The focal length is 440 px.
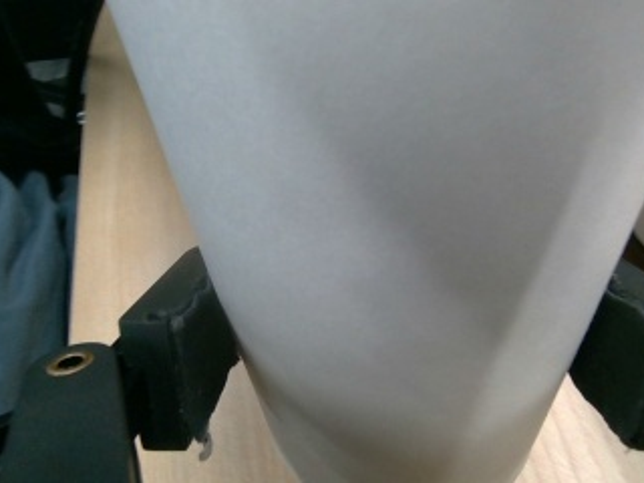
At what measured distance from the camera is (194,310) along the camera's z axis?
0.073 metres

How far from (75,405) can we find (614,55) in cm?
7.1

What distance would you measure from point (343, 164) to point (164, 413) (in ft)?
0.174

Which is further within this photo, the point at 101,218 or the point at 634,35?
the point at 101,218

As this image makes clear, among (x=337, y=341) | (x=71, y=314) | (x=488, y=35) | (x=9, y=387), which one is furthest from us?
(x=71, y=314)

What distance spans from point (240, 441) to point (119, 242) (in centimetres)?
13.3

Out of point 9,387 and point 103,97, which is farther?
point 103,97

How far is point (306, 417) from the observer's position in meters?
0.076

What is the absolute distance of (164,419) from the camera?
0.239ft

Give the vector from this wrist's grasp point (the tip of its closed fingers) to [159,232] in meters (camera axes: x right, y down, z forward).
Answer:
(-0.108, -0.012, 0.142)

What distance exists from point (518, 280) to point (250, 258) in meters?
0.034

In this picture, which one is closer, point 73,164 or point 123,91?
point 123,91

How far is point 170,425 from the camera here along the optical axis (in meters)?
0.073

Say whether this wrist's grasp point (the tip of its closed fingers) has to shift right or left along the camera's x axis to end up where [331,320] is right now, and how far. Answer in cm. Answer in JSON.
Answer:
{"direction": "left", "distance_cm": 1.7}

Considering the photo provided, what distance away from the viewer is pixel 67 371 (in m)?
0.065

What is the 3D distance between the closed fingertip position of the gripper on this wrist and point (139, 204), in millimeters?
201

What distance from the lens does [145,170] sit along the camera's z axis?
279 millimetres

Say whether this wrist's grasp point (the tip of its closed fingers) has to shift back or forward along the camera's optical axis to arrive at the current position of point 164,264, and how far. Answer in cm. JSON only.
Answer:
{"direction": "forward", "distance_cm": 13.1}

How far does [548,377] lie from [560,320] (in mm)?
15

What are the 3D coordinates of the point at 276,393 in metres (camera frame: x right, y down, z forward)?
(-0.008, 0.027, 0.078)

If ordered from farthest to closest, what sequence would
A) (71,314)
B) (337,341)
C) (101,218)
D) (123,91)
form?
(123,91), (101,218), (71,314), (337,341)

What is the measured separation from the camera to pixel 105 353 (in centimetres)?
6.8

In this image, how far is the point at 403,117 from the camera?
39mm

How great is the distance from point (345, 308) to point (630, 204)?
0.122ft

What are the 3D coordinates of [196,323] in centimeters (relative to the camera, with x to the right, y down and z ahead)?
(-2.0, 1.3, 7.4)

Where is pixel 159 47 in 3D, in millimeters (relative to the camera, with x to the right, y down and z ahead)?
(-16, -20, 46)

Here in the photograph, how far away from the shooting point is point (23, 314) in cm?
22.8
